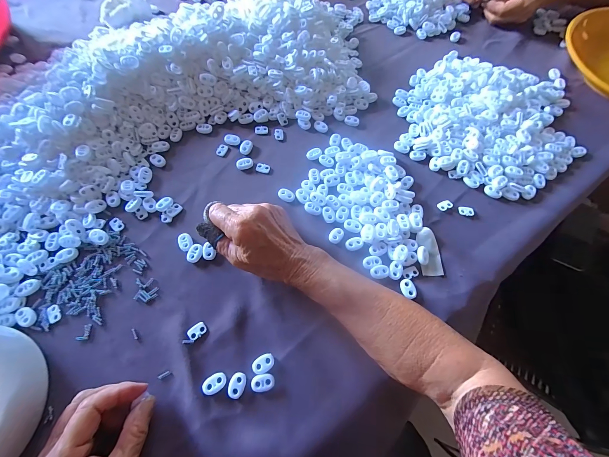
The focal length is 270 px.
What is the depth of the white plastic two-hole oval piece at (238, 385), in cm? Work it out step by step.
Edge pixels: (240, 372), (233, 399)
Real span ≈ 2.8 cm
Span in the image = √((240 - 233)² + (399 - 372)²) = 28 px
Distance from the camera = focal length · real span / span in the image = 270 · 2.8 / 28 = 27.0 cm
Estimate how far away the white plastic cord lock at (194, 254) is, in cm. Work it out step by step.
Edge pixels: (194, 244), (194, 263)
Real span ≈ 2.3 cm
Span in the image = 263 - 244 = 19 px
Distance from the camera = focal length · real span / span in the image = 270 · 2.3 / 19 = 32.7 cm
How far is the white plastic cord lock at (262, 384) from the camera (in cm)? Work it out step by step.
Edge pixels: (250, 383), (274, 383)
Real span ≈ 2.4 cm
Span in the image = 274 - 250 = 24 px
Distance from the camera = focal length · real span / span in the image = 270 · 2.4 / 24 = 27.0 cm
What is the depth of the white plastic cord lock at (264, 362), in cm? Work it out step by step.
Edge pixels: (252, 364), (274, 363)
Real span ≈ 2.2 cm
Span in the image = √((274 - 252)² + (364 - 363)²) = 22 px
Distance from the camera = focal length · real span / span in the image = 270 · 2.2 / 22 = 27.0 cm
